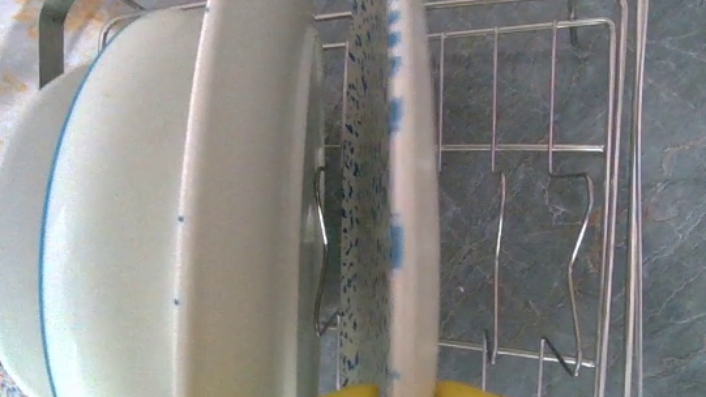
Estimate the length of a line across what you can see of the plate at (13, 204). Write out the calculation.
Physical size ≈ 11.6 cm
Edges: (12, 379), (39, 90)
Size in pixels = √((39 - 12)² + (379 - 90)²) = 290 px
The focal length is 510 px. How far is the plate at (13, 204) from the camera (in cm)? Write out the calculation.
Distance = focal length × physical size / size in pixels = 510 × 11.6 / 290 = 20.4 cm
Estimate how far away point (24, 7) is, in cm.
28.3
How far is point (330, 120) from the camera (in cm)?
32.9
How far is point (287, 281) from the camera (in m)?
0.113
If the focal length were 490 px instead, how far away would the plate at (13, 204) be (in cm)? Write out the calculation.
Distance = focal length × physical size / size in pixels = 490 × 11.6 / 290 = 19.6 cm
